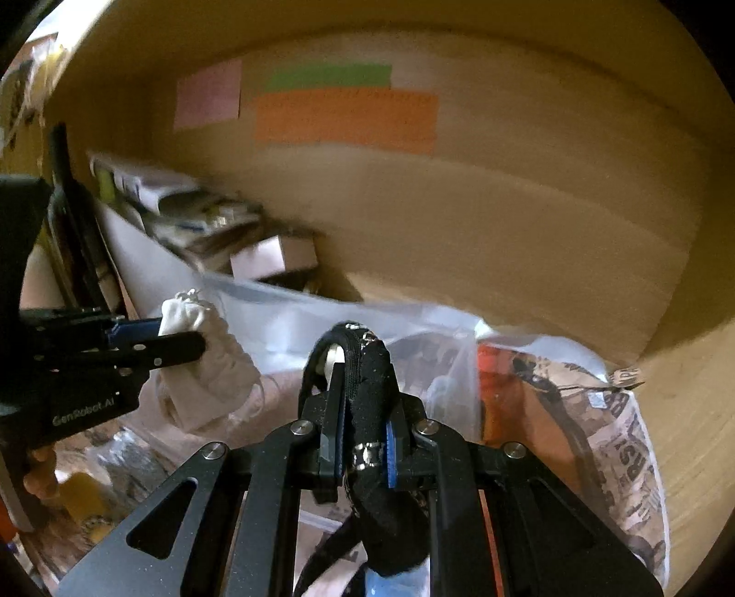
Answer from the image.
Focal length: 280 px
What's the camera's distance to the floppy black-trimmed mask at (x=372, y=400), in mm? 92 millimetres
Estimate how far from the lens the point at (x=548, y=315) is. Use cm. 26 centimetres
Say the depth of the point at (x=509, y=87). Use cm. 16 centimetres
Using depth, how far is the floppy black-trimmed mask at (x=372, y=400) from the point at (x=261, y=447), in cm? 4 centimetres
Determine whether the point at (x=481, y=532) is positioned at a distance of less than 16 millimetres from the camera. no
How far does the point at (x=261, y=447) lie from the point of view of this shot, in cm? 7 centimetres
